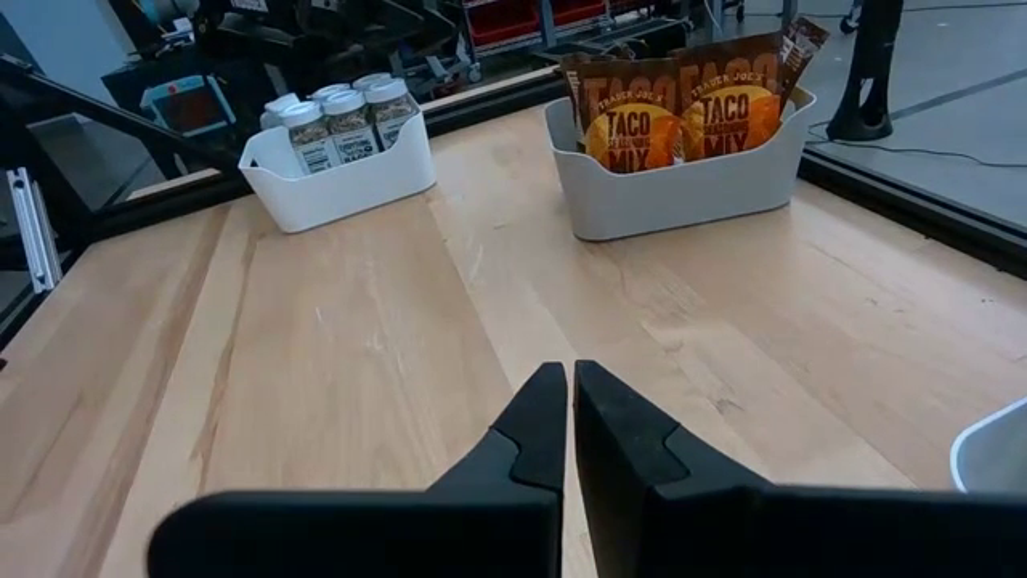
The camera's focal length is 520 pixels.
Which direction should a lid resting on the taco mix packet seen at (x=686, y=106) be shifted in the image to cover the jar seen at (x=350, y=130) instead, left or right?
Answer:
Left
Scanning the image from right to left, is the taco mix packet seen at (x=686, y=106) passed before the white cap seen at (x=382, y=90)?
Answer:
Yes
